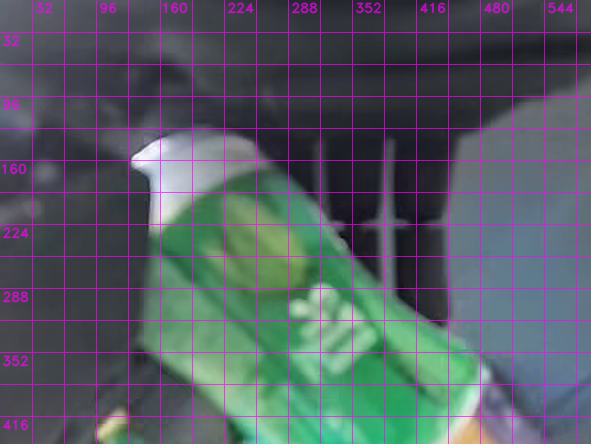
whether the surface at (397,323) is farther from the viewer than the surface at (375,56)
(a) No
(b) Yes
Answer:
b
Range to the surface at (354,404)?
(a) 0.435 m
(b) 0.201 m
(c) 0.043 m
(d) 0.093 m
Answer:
d
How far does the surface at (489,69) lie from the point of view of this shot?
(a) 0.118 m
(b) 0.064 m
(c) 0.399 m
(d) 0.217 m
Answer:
b
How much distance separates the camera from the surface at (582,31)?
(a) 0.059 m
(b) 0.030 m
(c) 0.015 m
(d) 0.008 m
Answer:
a
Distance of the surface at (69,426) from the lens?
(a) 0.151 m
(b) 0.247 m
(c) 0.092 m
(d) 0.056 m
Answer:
c
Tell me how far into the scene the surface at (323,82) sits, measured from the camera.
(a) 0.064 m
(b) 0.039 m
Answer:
a
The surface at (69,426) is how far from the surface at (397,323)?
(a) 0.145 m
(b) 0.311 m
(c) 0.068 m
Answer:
c
